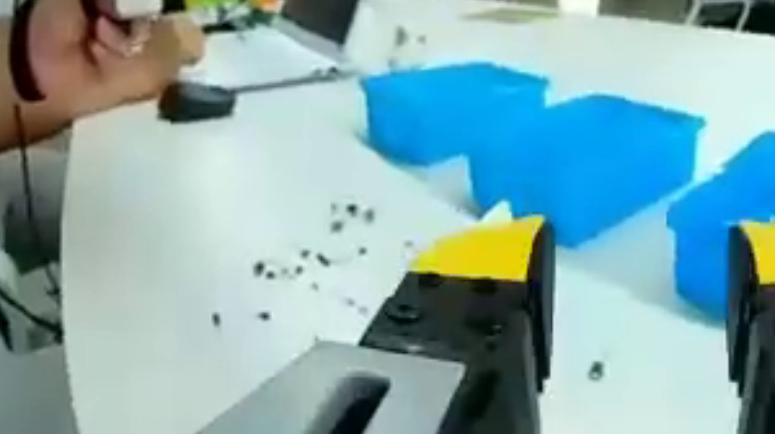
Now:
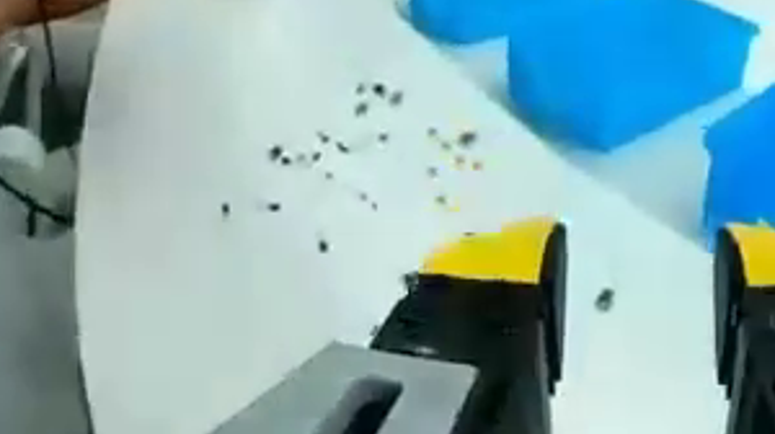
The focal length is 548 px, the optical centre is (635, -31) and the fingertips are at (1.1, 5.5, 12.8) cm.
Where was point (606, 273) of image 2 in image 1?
[595, 348]
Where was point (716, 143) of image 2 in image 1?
[678, 221]
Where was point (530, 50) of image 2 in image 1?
[492, 163]
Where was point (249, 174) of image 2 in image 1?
[236, 287]
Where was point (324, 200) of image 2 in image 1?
[311, 307]
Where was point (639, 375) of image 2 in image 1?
out of view
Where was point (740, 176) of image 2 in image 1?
[704, 248]
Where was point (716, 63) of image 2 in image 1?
[668, 157]
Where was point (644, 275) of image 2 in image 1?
[630, 346]
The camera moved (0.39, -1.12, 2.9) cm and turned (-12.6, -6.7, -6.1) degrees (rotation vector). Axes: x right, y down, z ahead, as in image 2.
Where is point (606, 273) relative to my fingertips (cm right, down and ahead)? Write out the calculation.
In image 1: (595, 348)
Lens distortion: too large to triangulate
Depth by eye: about 22.7 cm
Right of the camera: about -1.4 cm
Down from the camera: about 14.2 cm
Offset = (right, down, depth) - fingertips = (-1.4, 14.2, 22.7) - (1.1, 5.5, 12.8) = (-2.5, 8.7, 9.9) cm
Between the fingers? no
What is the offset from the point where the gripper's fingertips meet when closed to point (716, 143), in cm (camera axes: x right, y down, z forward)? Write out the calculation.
In image 1: (678, 221)
Lens distortion: too large to triangulate
Depth by eye: about 26.0 cm
Right of the camera: about 4.0 cm
Down from the camera: about 8.6 cm
Offset = (right, down, depth) - fingertips = (4.0, 8.6, 26.0) - (1.1, 5.5, 12.8) = (2.9, 3.1, 13.2) cm
Between the fingers? no
